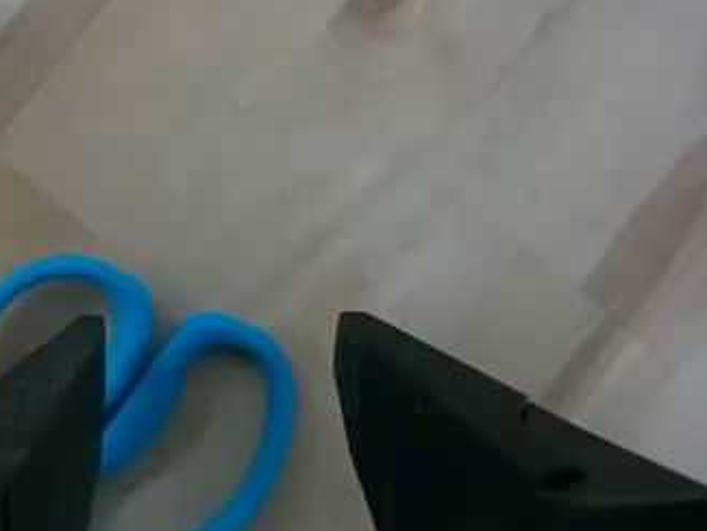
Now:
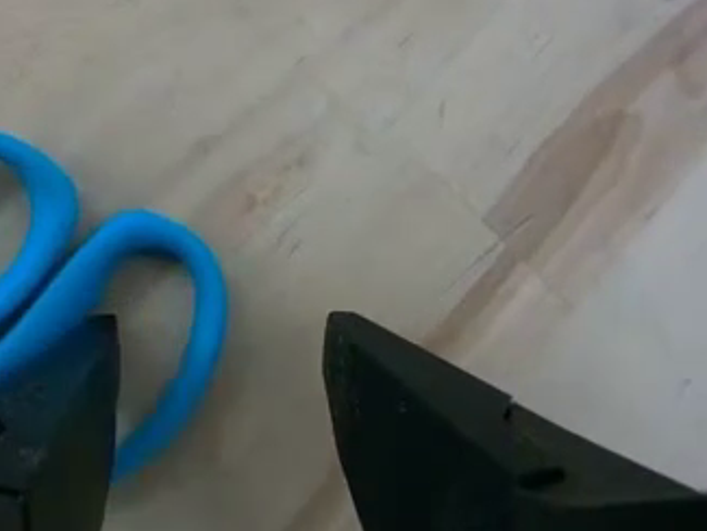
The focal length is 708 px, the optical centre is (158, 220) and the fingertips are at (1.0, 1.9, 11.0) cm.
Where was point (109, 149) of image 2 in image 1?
[221, 255]
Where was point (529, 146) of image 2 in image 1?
[622, 217]
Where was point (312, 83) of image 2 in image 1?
[409, 175]
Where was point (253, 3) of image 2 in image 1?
[351, 106]
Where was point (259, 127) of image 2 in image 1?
[362, 221]
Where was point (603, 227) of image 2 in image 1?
[701, 287]
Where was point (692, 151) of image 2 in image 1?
out of view
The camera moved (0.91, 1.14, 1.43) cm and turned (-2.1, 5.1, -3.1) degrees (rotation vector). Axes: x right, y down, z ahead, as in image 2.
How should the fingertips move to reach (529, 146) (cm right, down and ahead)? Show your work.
Same point in image 1: (622, 217)
Lens distortion: small
Corrected for the turn = (622, 217) rotated by (2.1, -5.1, 3.1) degrees = (537, 214)
Parallax in y = 214 − 146 = 68 px
Pixels from centre = 214 − 220 = -6 px
Depth = (focal length × move down − pixels from centre × move ahead) ÷ parallax = (708 × 1.14 − (-6) × 1.43) ÷ 68 = (807.12 − (-8.58)) ÷ 68 = 815.7 ÷ 68 = 12.0 cm
Right of the camera = (x − centre x) × depth ÷ focal length = (529 − 158) × 12.0 ÷ 708 = 6.3 cm
Down from the camera = (y − centre y) × depth ÷ focal length = (146 − 220) × 12.0 ÷ 708 = -1.3 cm
From the fingertips = (right, down, depth) − fingertips = (6.3, -1.3, 12.0) − (1.0, 1.9, 11.0) = (5.3, -3.2, 1.0) cm
If I closed now, would that point be between the fingertips? no
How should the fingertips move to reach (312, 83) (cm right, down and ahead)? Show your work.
Same point in image 1: (409, 175)
Lens distortion: small
Corrected for the turn = (409, 175) rotated by (2.1, -5.1, 3.1) degrees = (343, 162)
Parallax in y = 162 − 83 = 79 px
Pixels from centre = 162 − 220 = -58 px
Depth = (focal length × move down − pixels from centre × move ahead) ÷ parallax = (708 × 1.14 − (-58) × 1.43) ÷ 79 = (807.12 − (-82.94)) ÷ 79 = 890.06 ÷ 79 = 11.3 cm
Right of the camera = (x − centre x) × depth ÷ focal length = (312 − 158) × 11.3 ÷ 708 = 2.5 cm
Down from the camera = (y − centre y) × depth ÷ focal length = (83 − 220) × 11.3 ÷ 708 = -2.2 cm
From the fingertips = (right, down, depth) − fingertips = (2.5, -2.2, 11.3) − (1.0, 1.9, 11.0) = (1.5, -4.1, 0.3) cm
If I closed now, would that point be between the fingertips? no
